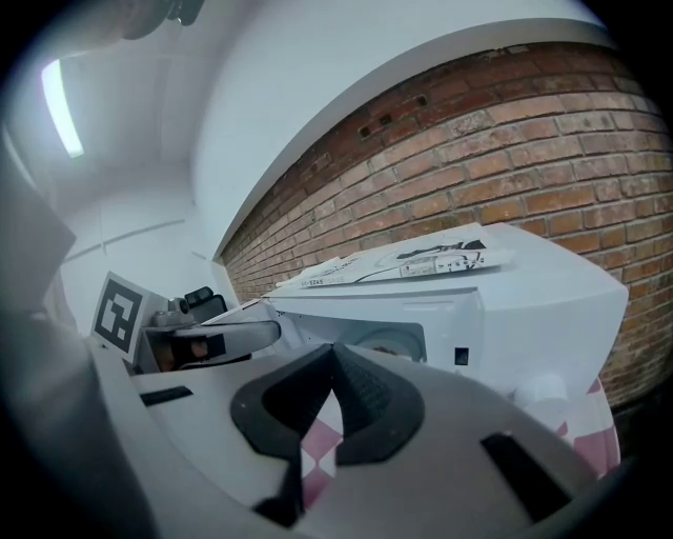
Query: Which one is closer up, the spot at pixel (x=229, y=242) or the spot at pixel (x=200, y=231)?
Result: the spot at pixel (x=229, y=242)
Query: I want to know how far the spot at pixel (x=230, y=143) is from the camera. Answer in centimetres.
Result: 67.4 centimetres
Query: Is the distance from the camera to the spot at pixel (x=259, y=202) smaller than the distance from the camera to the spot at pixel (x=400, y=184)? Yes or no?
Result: no
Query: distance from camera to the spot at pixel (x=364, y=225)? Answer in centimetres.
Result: 51.7 centimetres
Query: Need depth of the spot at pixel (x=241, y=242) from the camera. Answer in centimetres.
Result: 125.3 centimetres
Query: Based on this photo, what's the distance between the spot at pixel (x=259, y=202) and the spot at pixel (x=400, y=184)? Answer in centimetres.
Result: 82.5 centimetres
